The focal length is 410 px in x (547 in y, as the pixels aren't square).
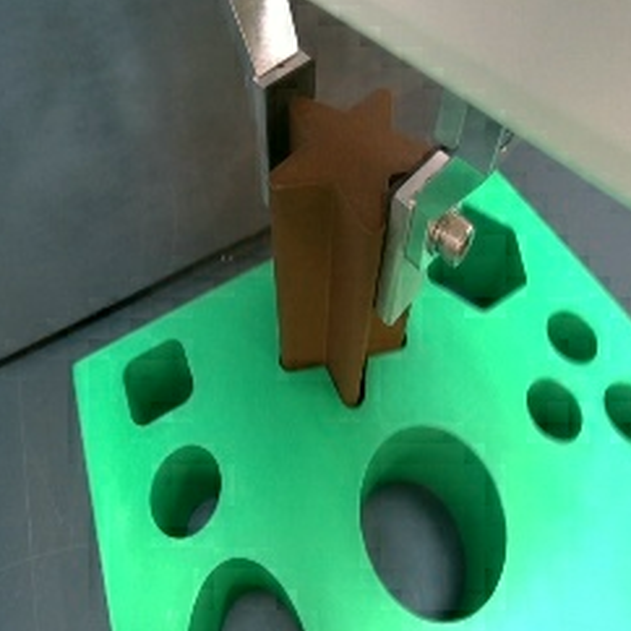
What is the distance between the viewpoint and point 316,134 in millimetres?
129

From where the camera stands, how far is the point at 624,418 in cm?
17.7

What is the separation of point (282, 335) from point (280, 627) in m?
0.090

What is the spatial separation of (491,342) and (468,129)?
99mm

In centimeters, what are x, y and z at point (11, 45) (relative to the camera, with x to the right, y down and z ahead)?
(-15.9, -10.6, 21.1)

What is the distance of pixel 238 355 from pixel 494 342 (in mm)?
110

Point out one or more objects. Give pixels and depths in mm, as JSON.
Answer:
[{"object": "green block", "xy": [272, 460], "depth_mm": 154}]

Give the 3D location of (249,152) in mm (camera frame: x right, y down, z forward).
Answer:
(-43, -79, 263)

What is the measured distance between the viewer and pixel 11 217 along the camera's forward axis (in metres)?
0.222

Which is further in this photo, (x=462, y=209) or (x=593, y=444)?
(x=462, y=209)

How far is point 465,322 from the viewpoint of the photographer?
0.181m

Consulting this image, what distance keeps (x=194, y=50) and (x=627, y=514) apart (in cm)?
26.9

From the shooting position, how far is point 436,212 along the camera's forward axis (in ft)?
0.341

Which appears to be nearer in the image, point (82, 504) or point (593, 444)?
point (593, 444)

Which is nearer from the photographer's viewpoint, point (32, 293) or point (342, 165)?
point (342, 165)

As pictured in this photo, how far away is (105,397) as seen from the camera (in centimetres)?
16.9

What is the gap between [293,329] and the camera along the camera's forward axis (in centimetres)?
15.5

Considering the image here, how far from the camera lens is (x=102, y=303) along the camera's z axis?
24.5 centimetres
